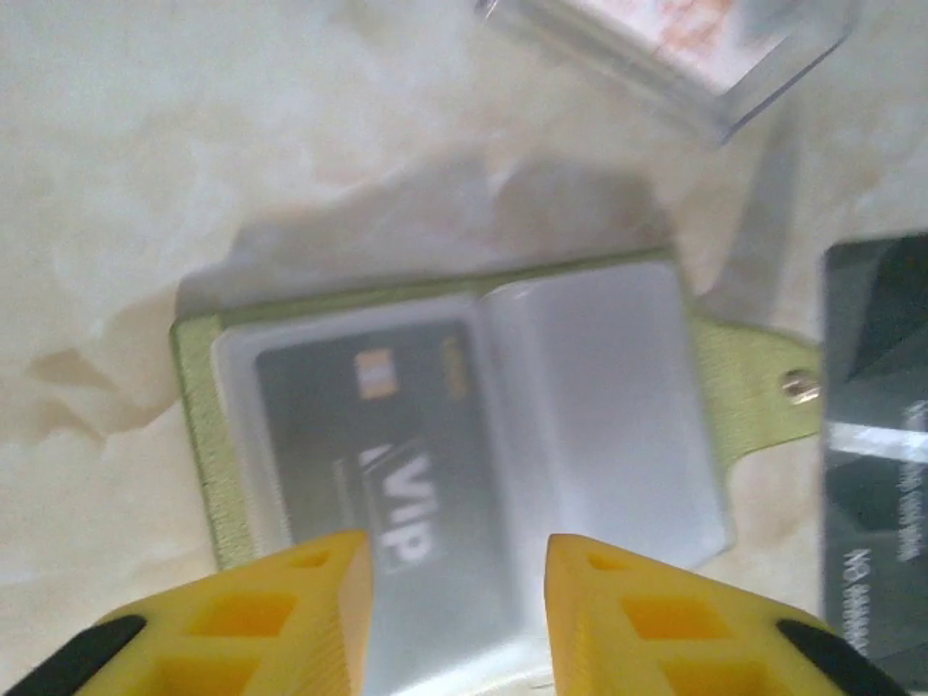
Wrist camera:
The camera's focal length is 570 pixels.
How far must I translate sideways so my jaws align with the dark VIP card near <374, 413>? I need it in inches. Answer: 0.8 inches left.
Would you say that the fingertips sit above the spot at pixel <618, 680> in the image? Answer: Yes.
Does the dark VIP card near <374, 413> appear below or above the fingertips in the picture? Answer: Above.
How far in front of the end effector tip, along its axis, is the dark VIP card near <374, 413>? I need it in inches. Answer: 1.8 inches.
